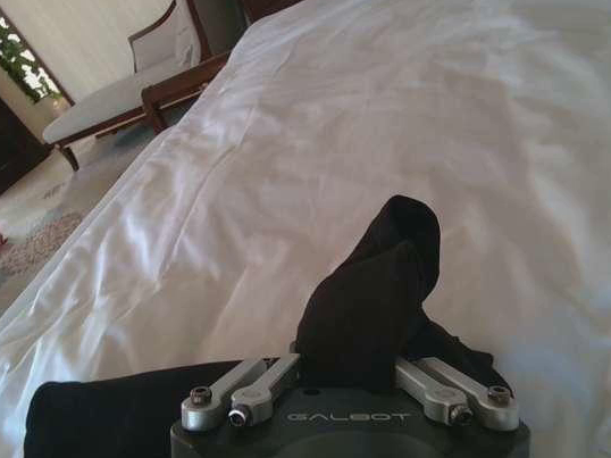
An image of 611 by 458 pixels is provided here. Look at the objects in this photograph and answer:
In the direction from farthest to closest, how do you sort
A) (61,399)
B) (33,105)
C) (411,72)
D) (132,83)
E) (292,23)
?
(33,105) → (132,83) → (292,23) → (411,72) → (61,399)

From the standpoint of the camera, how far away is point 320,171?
1.744ft

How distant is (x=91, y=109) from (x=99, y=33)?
72.3 centimetres

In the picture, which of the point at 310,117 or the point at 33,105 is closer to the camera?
the point at 310,117

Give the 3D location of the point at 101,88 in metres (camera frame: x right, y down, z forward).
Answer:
(-1.746, -1.205, 3.868)

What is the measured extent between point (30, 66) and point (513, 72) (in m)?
5.74

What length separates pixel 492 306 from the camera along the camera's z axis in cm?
29.7

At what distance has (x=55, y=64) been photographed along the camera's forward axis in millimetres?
3860

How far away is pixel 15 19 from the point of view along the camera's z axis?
3.68m

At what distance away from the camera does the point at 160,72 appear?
3.20 meters

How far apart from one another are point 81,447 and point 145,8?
12.347ft

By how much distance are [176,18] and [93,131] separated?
1043 millimetres

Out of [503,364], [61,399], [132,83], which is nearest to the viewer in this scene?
[503,364]

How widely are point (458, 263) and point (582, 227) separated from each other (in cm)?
9.0

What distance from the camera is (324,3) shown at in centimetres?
123.3

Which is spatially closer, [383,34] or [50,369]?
[50,369]

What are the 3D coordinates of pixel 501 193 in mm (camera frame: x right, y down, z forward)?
(171, -31, 387)

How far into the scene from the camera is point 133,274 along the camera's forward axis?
1.768 feet

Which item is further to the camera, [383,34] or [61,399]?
[383,34]

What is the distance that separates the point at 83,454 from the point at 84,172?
3585mm

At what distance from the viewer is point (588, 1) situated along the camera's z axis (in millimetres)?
559

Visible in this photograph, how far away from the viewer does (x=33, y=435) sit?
0.33 m

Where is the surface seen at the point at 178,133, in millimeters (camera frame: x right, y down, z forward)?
(-269, -202, 959)
